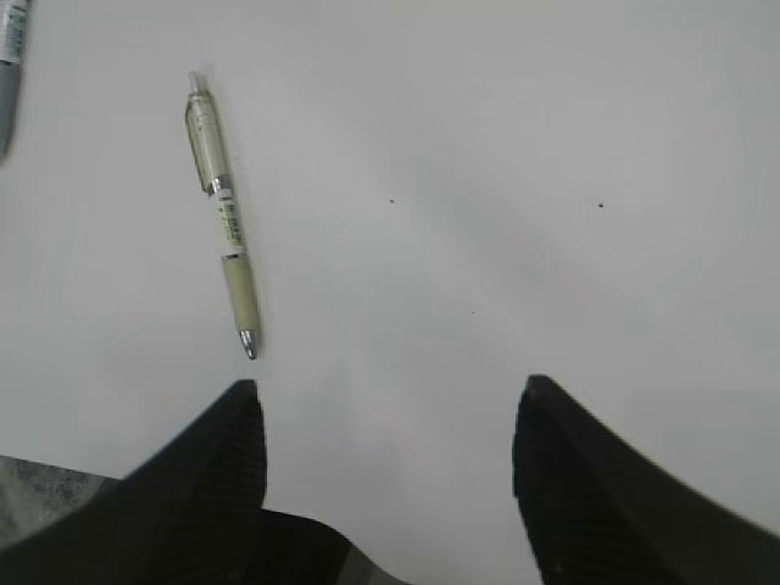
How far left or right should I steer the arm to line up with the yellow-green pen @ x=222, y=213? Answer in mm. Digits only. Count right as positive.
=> -81
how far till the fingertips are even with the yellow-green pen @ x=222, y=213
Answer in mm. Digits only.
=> 194
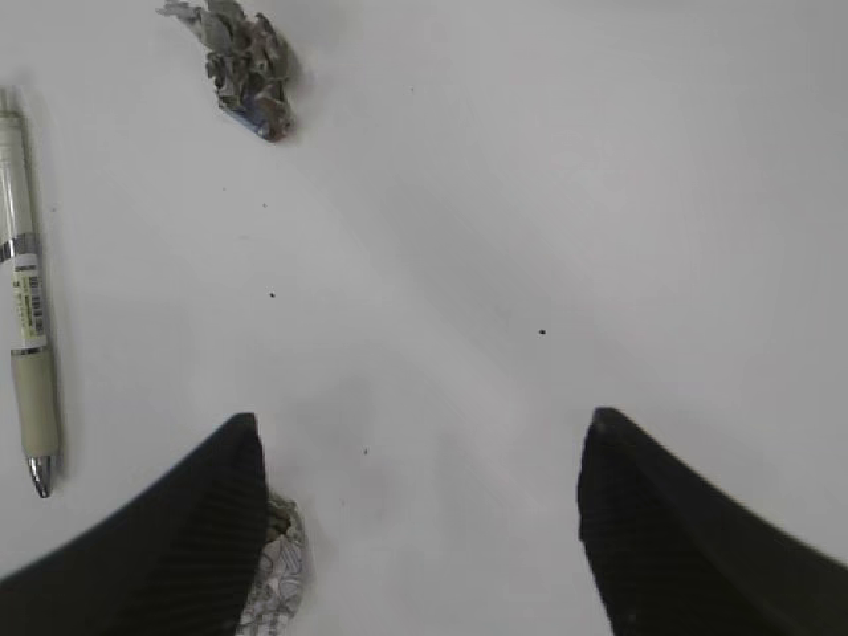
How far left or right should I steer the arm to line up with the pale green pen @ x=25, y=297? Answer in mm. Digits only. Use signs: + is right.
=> -137
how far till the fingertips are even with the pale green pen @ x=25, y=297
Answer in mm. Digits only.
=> 114
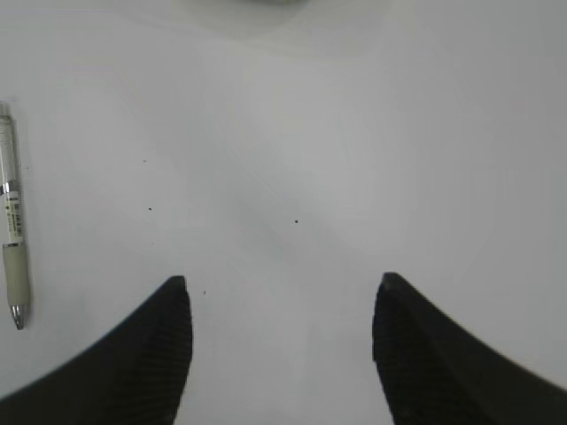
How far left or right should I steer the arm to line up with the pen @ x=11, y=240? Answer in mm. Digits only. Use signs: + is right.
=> -171
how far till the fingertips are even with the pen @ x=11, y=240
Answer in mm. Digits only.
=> 150
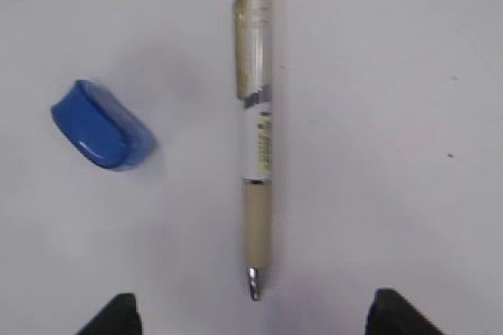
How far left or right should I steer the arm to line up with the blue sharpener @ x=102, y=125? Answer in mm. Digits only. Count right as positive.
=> -55
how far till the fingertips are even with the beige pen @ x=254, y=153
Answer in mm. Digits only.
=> 128
